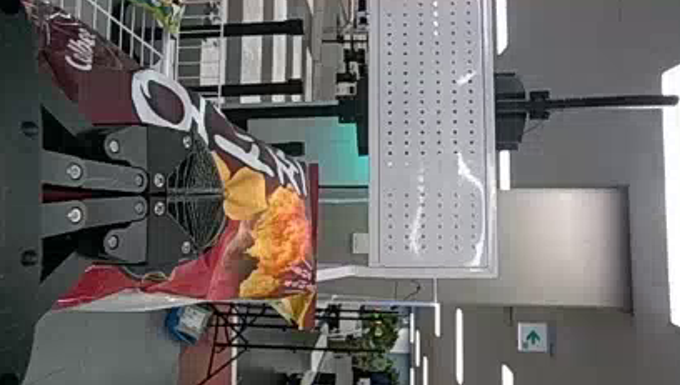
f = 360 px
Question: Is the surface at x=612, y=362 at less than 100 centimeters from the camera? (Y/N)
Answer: N

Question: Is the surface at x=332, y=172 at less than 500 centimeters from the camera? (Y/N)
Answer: Y

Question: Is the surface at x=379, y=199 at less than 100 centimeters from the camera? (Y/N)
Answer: Y

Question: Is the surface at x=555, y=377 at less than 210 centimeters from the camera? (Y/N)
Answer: N

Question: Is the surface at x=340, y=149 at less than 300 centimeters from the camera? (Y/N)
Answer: Y

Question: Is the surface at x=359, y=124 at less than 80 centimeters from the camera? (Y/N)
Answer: N

